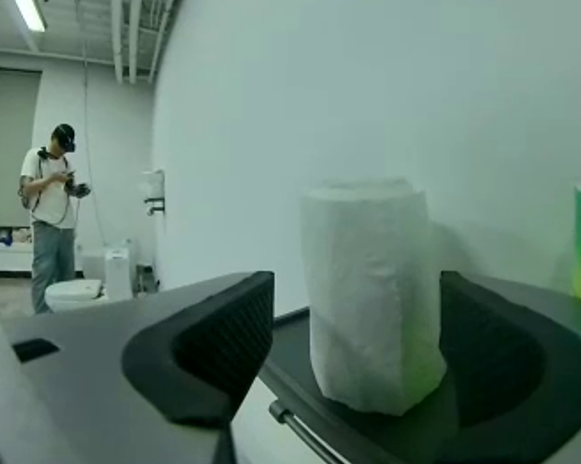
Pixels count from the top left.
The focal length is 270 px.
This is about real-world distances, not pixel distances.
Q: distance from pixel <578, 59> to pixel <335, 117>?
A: 0.184 m
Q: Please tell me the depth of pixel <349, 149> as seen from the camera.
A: 0.207 m
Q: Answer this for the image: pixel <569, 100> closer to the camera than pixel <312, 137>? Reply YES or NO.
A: YES
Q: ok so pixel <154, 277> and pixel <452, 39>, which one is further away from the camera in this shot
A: pixel <154, 277>
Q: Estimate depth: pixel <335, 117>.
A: 0.215 m
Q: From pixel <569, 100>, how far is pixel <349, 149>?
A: 0.159 m
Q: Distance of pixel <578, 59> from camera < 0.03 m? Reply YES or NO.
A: NO
